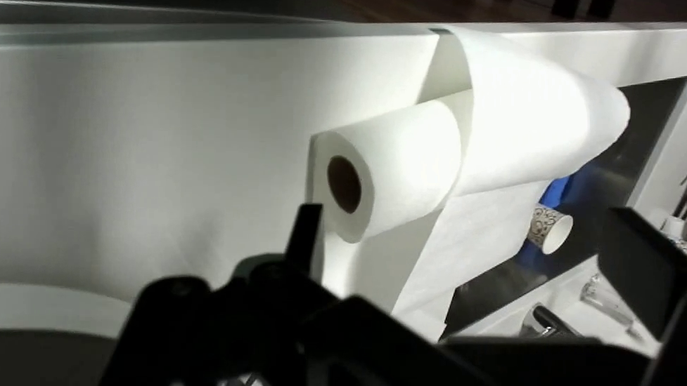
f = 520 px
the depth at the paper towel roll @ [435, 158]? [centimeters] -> 38.6 cm.
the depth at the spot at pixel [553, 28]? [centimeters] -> 54.3 cm.
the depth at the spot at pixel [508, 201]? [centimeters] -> 52.1 cm.
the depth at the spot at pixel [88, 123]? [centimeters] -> 30.1 cm.
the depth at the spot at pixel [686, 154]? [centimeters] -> 101.1 cm.
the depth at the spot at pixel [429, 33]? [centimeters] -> 42.8 cm.
